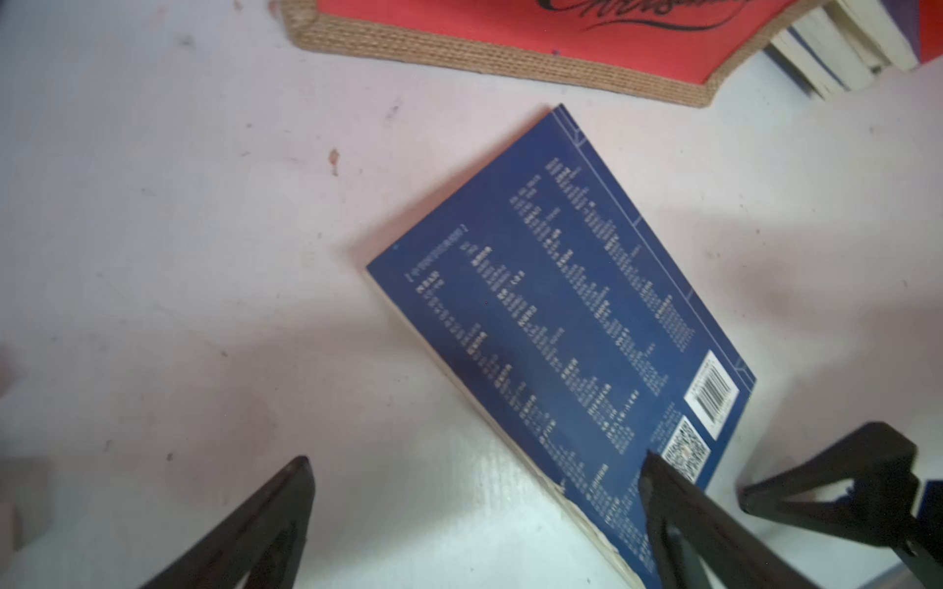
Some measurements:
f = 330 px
(1) In the gripper's frame of reference, is the navy book at (558, 313) up or down from the jaws' axis, and how much?
Solution: Up: 0.9cm.
(2) How far apart sideways are the gripper tips and the barcode at (712, 393), and in what direction?
A. right: 13.2cm
B. left: 13.2cm
Solution: A.
(3) What distance separates the barcode at (712, 393) from the camera?
A. 18.2cm
B. 9.2cm
Solution: A.
